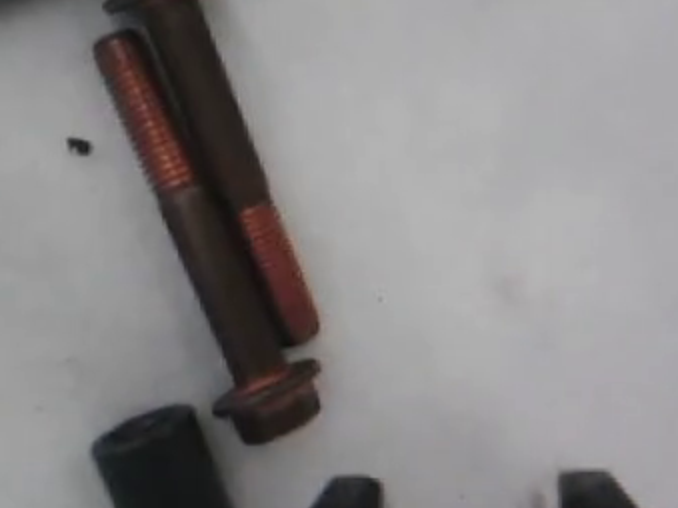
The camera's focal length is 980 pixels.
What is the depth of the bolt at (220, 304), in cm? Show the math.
True size ≈ 6.2 cm
Endpoints: (118, 114), (289, 431)
Size in the image = √((289 - 118)² + (431 - 114)²) = 360 px
Depth = focal length × true size / size in the image = 980 × 6.2 / 360 = 16.9 cm
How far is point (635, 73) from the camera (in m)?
0.218
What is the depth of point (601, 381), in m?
0.218
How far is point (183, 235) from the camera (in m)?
0.169
